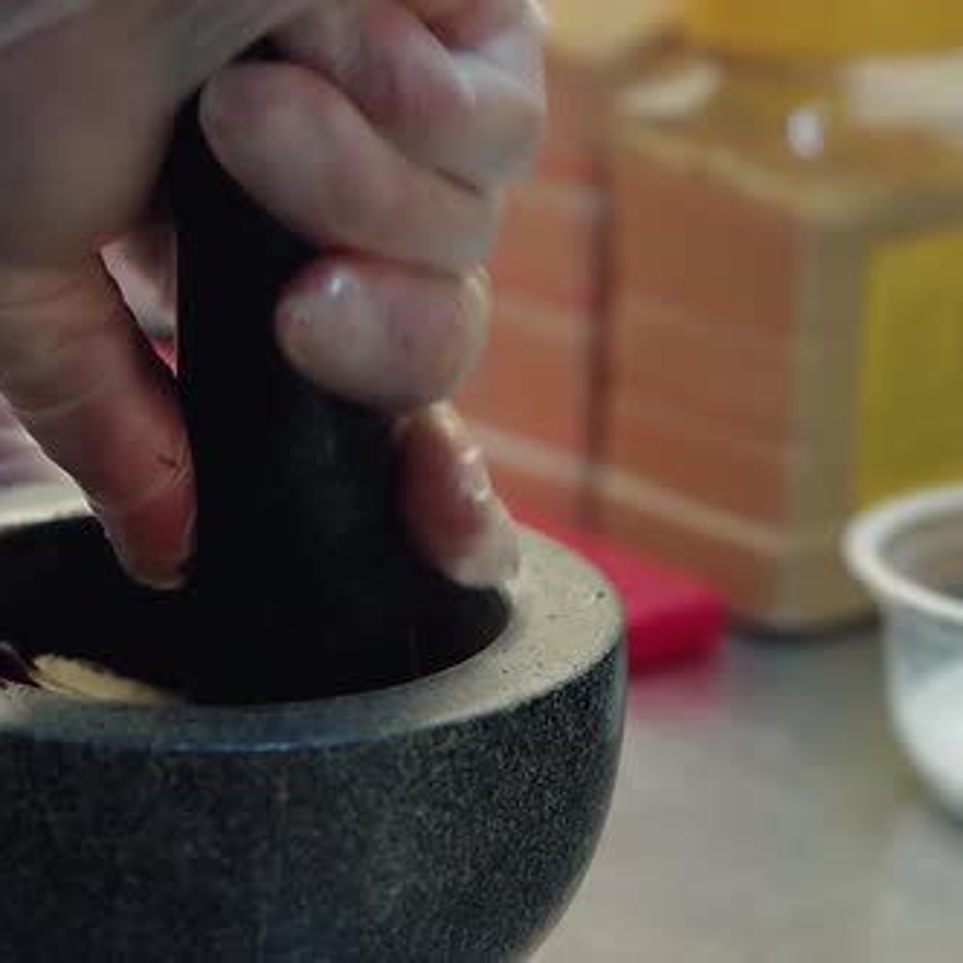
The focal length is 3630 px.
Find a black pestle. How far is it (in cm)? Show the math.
Position in the image: (285, 480)
Endpoints: (181, 120), (349, 688)
Span in the image = sqrt((349 - 181)^2 + (688 - 120)^2) = 592 px
True span ≈ 9.5 cm
Distance from the camera = focal length * true span / span in the image = 3630 * 9.5 / 592 = 58.3 cm
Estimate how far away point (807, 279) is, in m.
0.84
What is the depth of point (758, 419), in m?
0.86
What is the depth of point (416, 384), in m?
0.56
